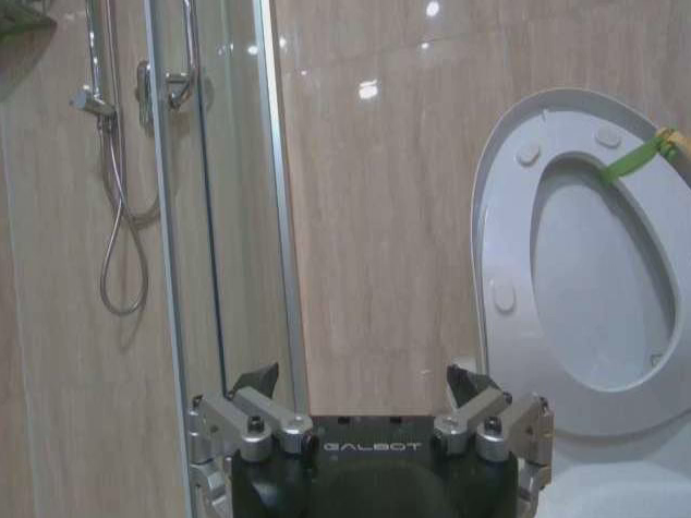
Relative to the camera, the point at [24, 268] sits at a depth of 1103 mm.
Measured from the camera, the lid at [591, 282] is 607 mm away.
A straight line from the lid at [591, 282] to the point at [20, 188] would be 1544 mm long.
